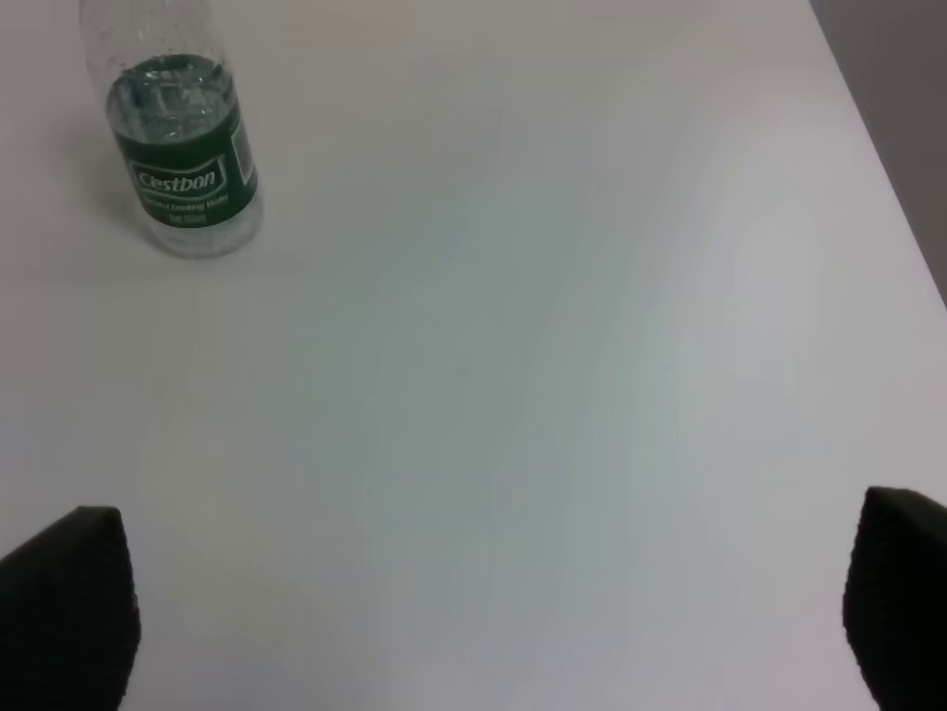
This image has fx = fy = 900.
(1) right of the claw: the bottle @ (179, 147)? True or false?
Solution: false
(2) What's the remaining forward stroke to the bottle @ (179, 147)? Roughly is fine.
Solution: 11 inches
